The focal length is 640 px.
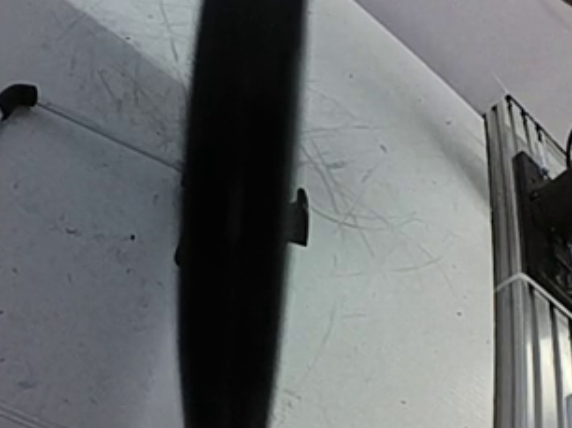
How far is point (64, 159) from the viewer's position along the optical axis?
29.0 cm

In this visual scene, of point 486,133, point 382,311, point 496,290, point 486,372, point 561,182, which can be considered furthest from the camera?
point 486,133

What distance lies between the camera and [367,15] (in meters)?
0.67

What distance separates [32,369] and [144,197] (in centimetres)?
11.5

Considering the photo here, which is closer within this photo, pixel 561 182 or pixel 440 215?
pixel 440 215

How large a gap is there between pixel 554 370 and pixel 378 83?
0.974 ft

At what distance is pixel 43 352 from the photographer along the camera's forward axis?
0.754ft

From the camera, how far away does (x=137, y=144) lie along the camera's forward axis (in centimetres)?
32.8

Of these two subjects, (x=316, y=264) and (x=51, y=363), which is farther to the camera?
(x=316, y=264)

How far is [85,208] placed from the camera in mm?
283

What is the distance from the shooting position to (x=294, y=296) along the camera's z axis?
1.119 ft

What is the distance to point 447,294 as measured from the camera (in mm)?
445

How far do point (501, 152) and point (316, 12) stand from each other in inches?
9.73

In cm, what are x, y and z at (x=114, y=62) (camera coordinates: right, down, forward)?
(-9.9, -8.8, 35.4)

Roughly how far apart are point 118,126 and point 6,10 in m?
0.10

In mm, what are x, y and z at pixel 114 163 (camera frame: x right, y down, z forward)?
(-85, -25, 310)

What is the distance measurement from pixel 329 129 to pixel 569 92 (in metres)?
0.40

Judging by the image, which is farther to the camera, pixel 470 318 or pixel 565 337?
pixel 565 337

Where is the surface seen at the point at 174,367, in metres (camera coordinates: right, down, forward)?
(-0.047, 0.067, 0.267)

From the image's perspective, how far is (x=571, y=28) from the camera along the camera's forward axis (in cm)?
66.3

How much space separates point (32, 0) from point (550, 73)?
59.1cm

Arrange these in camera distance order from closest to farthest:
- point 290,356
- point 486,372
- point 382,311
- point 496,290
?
point 290,356, point 382,311, point 486,372, point 496,290

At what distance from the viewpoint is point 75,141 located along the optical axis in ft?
0.99
